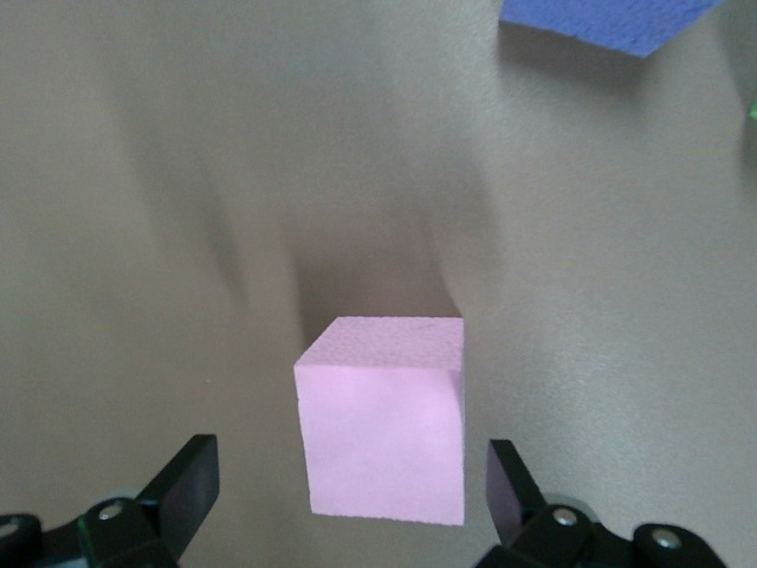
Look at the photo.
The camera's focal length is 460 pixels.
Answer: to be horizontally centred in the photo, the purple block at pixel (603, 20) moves left.
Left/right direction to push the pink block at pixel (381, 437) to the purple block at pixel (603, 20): right.
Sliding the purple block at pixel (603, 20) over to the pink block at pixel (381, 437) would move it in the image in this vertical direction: down.
